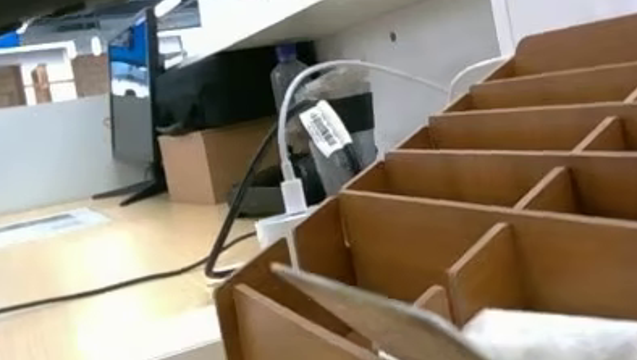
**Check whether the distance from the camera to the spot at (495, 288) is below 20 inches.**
yep

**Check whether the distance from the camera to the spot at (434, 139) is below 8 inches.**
nope

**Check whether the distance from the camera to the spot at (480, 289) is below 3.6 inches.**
nope

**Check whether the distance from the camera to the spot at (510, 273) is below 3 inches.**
nope

